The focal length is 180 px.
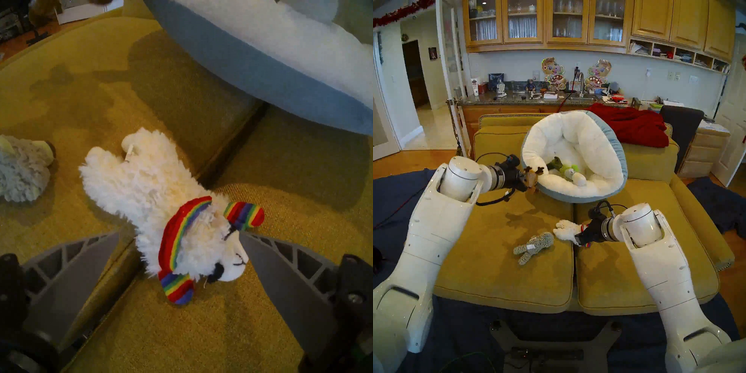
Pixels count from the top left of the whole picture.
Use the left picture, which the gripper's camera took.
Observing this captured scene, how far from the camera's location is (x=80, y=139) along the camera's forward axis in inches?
7.54

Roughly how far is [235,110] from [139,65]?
162 millimetres

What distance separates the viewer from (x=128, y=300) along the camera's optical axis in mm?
160

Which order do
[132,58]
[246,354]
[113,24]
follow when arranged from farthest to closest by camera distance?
[113,24]
[132,58]
[246,354]

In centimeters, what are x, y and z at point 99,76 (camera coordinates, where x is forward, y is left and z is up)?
(24.7, 12.8, 16.3)

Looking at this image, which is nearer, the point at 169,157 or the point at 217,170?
the point at 169,157

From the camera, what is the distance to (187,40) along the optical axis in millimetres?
171

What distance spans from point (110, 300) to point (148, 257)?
0.083 meters

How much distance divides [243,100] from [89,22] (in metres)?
0.611

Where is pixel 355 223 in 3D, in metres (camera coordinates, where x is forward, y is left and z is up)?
(0.160, -0.171, -0.038)

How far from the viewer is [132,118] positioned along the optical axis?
0.213 m

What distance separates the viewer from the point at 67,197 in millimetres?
162

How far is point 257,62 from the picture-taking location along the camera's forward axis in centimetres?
14.0

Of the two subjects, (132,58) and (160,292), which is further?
(132,58)

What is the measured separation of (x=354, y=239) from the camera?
153 mm

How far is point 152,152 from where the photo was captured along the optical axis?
0.154 metres

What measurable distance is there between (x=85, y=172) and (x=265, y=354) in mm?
208
